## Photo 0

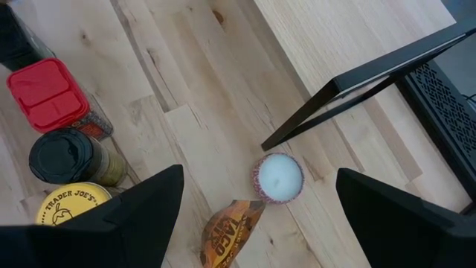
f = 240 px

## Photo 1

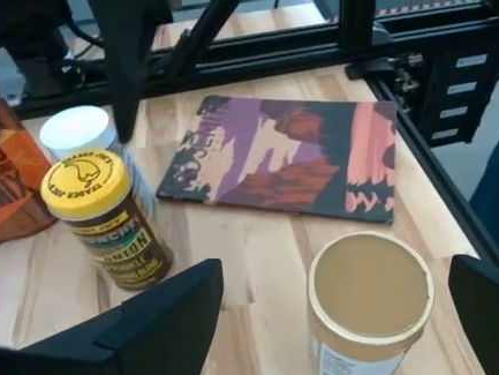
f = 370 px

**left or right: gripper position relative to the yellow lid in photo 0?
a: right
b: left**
a

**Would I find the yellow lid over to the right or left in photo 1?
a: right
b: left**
b

